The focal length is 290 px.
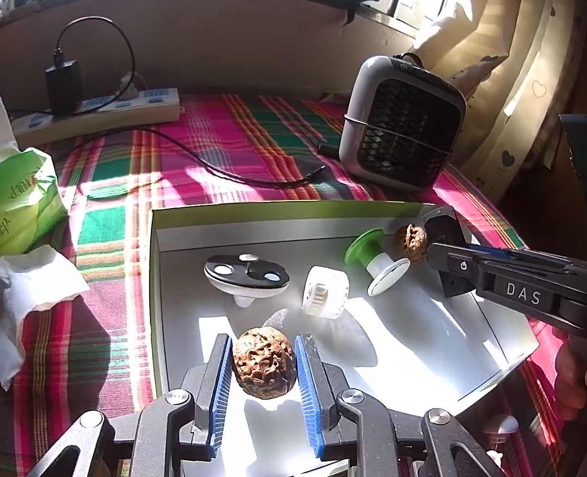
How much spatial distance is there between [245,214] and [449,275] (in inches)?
5.95

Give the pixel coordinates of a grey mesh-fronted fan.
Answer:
(401,126)

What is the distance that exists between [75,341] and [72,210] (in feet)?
0.38

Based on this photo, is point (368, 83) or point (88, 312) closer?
point (88, 312)

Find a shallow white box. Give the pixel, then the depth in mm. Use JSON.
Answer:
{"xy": [170, 249], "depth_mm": 168}

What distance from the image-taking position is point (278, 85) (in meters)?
0.50

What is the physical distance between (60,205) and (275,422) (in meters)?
0.20

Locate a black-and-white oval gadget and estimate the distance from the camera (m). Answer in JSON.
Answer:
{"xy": [247, 275], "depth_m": 0.145}

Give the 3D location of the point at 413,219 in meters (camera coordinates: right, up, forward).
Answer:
(0.101, 0.018, 0.228)

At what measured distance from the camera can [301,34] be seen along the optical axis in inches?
17.35

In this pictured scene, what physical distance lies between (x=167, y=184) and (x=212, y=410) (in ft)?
0.63

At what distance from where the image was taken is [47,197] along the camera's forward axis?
0.464 feet

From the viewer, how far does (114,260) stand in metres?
0.15

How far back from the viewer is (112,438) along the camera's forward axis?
51 millimetres

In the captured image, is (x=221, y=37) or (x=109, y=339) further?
(x=221, y=37)

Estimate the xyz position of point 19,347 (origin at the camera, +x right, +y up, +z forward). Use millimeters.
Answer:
(-132, -49, 84)

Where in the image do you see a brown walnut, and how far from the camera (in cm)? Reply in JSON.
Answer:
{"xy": [263, 363], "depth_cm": 10.1}

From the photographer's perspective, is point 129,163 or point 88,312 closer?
point 88,312

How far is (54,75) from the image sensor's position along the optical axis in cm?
21.0

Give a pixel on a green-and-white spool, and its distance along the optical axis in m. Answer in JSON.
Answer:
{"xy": [375, 259], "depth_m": 0.175}

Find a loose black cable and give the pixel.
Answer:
(216,169)

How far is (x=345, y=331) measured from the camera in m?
0.16

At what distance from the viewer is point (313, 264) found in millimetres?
190
